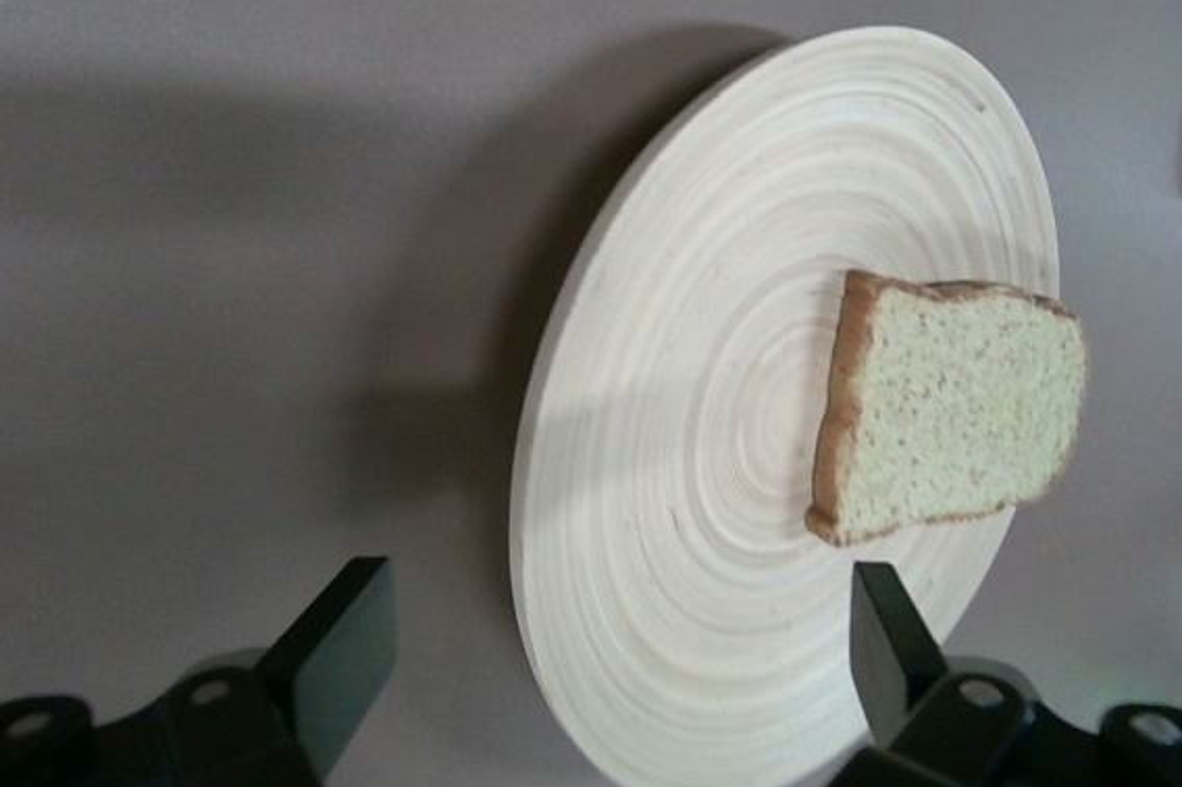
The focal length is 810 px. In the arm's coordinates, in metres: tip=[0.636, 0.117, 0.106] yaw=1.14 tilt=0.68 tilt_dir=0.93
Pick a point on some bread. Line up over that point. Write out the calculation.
Bread: pixel (954, 379)
Going straight down, the gripper lands at: (419, 451)
Error right in the picture ≈ 0.228 m
Error up in the picture ≈ -0.016 m (as if seen from straight overhead; perspective puts the point's pixel above the landing spot)
Picture right, in the arm's axes = (cos(yaw), sin(yaw)) = (cos(1.14), sin(1.14)) = (0.418, 0.909)
Picture up, in the arm's axes = (-sin(yaw), cos(yaw)) = (-0.909, 0.418)
Move = error right × picture right + error up × picture up = 0.228 × (0.418, 0.909) + (-0.016) × (-0.909, 0.418) = (0.110, 0.201) m
Target = tip + move = (0.636, 0.117) + (0.110, 0.201) = (0.746, 0.318) m
Length of the move = √(0.110² + 0.201²) = 0.229 m
Lined up already (within 0.02 m)? 0.229 ≥ 0.02, so no
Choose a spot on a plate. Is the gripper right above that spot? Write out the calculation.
Plate: pixel (681, 604)
Going straight down, the gripper lands at: (419, 451)
Error right in the picture ≈ 0.088 m
Error up in the picture ≈ -0.082 m
Picture right, in the arm's axes = (cos(yaw), sin(yaw)) = (cos(1.14), sin(1.14)) = (0.418, 0.909)
Picture up, in the arm's axes = (-sin(yaw), cos(yaw)) = (-0.909, 0.418)
Move = error right × picture right + error up × picture up = 0.088 × (0.418, 0.909) + (-0.082) × (-0.909, 0.418) = (0.111, 0.046) m
Target = tip + move = (0.636, 0.117) + (0.111, 0.046) = (0.747, 0.163) m
Length of the move = √(0.111² + 0.046²) = 0.120 m
Lined up (within 0.02 m)? 0.120 ≥ 0.02, so no
